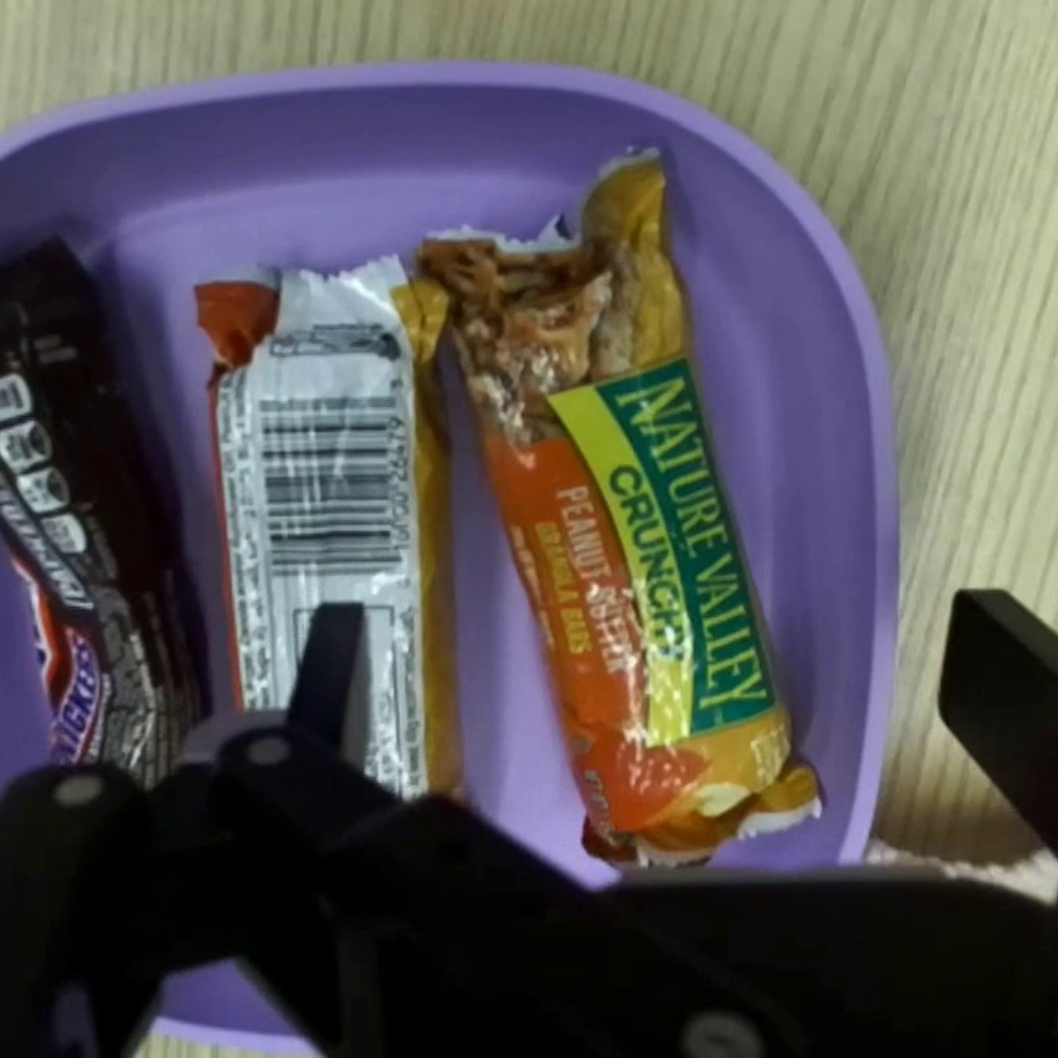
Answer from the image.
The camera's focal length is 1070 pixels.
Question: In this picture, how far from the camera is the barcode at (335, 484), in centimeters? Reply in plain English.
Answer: The distance from the camera to the barcode at (335, 484) is 18.6 cm.

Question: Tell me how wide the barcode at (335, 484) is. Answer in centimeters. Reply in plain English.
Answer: For the barcode at (335, 484), the width is 2.3 cm.

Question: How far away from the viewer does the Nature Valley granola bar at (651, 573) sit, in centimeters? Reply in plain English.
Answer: Looking through the camera, the Nature Valley granola bar at (651, 573) is about 18.6 cm away.

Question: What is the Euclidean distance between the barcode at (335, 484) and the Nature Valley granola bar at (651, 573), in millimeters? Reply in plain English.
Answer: distance from the barcode at (335, 484) to the Nature Valley granola bar at (651, 573) is roughly 57 mm

